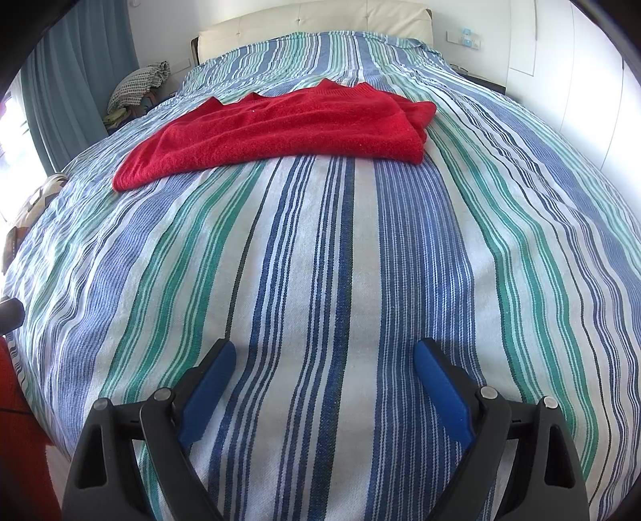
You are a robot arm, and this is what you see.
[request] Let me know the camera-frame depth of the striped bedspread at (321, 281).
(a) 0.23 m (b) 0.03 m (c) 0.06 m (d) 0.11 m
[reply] (d) 0.11 m
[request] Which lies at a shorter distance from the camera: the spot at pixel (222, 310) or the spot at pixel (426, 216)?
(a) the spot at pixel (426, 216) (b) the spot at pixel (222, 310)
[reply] (b) the spot at pixel (222, 310)
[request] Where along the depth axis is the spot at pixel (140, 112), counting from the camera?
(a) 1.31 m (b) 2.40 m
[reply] (a) 1.31 m
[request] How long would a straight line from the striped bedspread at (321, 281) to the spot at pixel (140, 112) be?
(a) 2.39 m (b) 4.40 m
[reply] (a) 2.39 m
